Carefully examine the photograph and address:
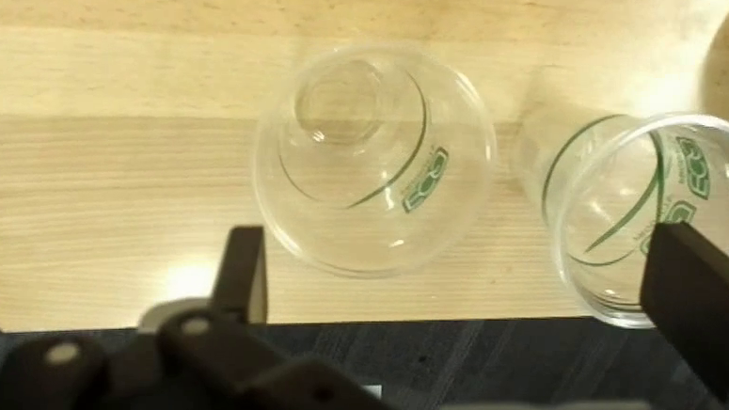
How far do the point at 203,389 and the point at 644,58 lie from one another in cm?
33.7

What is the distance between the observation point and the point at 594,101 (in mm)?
377

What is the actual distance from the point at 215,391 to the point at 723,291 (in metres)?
0.095

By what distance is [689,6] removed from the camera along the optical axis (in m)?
0.367

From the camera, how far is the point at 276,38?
34.8cm

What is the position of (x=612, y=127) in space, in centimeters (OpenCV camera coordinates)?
(11.2, -3.5, 31.6)

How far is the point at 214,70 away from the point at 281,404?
0.942 feet

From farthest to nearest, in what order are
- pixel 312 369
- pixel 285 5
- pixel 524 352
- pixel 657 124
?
pixel 524 352 > pixel 285 5 > pixel 657 124 > pixel 312 369

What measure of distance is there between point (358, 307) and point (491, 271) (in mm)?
80

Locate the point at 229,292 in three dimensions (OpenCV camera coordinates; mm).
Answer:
(-25, 16, 126)

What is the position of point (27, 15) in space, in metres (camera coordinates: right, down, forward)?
(-0.162, -0.091, 0.332)

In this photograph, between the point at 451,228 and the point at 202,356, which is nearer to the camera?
the point at 202,356

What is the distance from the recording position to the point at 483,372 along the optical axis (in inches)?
52.99

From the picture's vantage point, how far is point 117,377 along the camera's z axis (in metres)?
0.105

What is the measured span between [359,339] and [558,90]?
96.7 centimetres

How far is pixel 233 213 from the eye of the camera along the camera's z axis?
37.5 centimetres

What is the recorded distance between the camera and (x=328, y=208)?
0.380 meters

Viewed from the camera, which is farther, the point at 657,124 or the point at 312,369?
the point at 657,124

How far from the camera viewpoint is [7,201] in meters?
0.359

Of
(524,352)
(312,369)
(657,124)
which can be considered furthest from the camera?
(524,352)

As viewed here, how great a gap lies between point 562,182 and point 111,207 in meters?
0.230

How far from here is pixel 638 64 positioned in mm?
373

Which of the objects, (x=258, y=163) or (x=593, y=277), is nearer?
(x=593, y=277)
